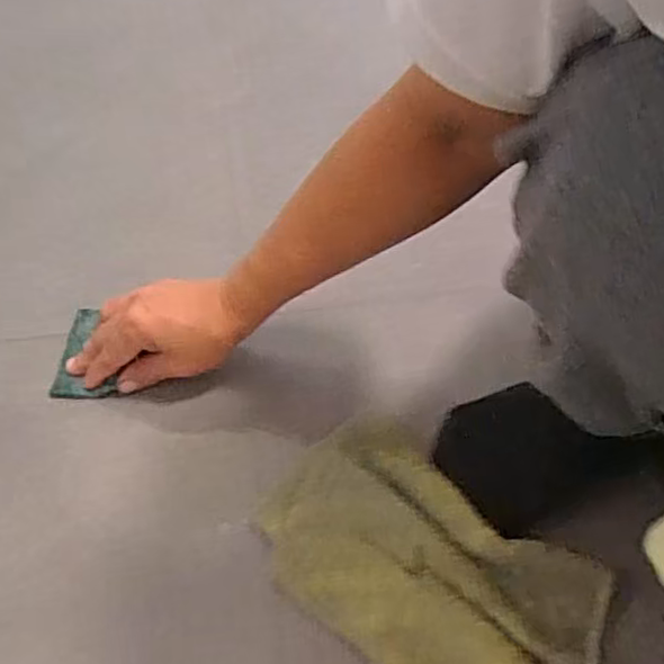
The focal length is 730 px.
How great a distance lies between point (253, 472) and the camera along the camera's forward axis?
1.562ft

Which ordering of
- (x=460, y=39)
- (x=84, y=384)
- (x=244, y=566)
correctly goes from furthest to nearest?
1. (x=84, y=384)
2. (x=244, y=566)
3. (x=460, y=39)

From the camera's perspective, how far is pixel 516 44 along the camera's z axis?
23.8cm

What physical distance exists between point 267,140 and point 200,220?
0.11m

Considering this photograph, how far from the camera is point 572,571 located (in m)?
0.43

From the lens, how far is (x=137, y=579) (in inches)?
17.11

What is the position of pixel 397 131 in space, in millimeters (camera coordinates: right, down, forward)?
(34, -105, 381)

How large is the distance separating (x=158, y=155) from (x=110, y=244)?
10.3cm

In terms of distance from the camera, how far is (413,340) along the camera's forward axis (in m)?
0.54

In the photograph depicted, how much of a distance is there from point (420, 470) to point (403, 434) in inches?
1.23

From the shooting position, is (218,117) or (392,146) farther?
(218,117)

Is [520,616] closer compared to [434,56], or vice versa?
[434,56]

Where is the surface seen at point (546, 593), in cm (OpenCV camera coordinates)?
(12.2, 14.9, 41.7)

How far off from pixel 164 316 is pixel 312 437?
12.5 centimetres

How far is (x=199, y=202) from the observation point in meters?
0.63

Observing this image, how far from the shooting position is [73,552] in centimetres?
44.1

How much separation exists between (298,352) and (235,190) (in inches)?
7.31

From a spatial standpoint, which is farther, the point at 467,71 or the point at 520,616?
the point at 520,616

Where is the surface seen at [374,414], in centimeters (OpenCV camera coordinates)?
(2.9, 5.6, 49.8)

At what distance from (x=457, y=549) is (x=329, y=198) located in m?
0.22

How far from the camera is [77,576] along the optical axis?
433 mm

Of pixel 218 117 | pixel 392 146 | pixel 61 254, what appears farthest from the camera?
pixel 218 117

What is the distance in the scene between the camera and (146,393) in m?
0.51
